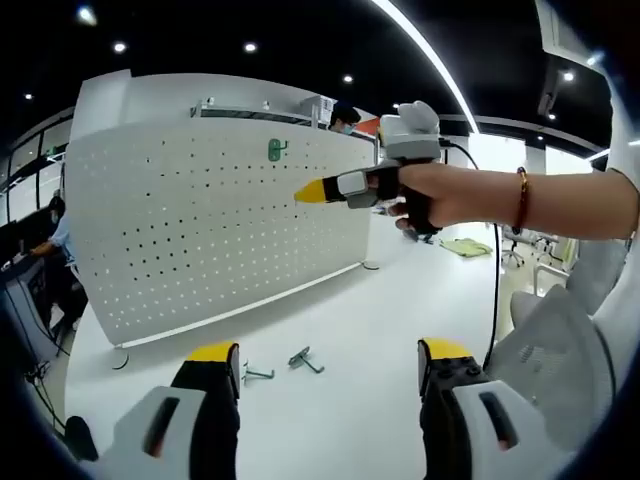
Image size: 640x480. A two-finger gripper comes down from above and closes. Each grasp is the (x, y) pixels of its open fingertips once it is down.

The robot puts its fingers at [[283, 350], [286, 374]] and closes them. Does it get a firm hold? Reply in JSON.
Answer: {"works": false, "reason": "slips"}

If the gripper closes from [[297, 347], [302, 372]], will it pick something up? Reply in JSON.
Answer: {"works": true}

